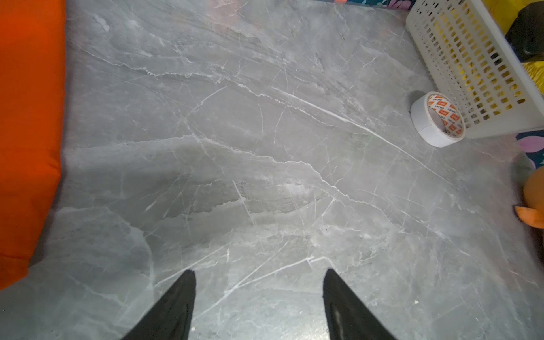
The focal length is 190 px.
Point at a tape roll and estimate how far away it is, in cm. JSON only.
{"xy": [433, 105], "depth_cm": 35.5}
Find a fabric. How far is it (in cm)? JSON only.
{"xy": [38, 142], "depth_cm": 15.8}
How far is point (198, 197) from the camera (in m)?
0.195
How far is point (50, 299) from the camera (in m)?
0.143
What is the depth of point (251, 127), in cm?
23.7
